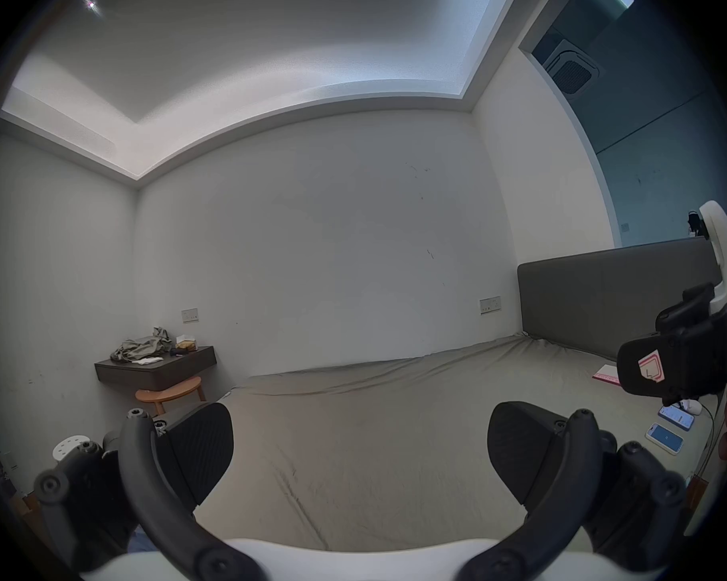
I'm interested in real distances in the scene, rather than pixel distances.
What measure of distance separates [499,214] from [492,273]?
17.79 inches

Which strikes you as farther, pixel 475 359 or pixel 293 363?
pixel 293 363

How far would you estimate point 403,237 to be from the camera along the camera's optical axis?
4.667 ft

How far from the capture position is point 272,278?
1418 mm

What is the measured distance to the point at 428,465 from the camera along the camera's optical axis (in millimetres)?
482

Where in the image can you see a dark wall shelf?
(155, 369)

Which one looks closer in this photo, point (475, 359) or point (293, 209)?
point (475, 359)

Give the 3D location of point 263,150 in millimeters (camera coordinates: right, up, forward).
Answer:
(-762, 1075, 1413)

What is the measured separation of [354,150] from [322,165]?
0.814 feet

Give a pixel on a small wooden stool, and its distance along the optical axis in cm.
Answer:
[171,394], 81.5 cm

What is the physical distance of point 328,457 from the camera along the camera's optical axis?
1.872 ft

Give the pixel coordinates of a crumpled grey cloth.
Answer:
[141,347]

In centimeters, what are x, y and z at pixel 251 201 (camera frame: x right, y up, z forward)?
(-80.0, 64.2, 141.5)

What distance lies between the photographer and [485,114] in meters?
1.262

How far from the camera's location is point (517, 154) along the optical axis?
3.678 ft

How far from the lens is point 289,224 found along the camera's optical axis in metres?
1.418

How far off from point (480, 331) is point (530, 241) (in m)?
0.714

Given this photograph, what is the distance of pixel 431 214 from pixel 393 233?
0.298 metres

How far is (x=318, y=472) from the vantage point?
503mm
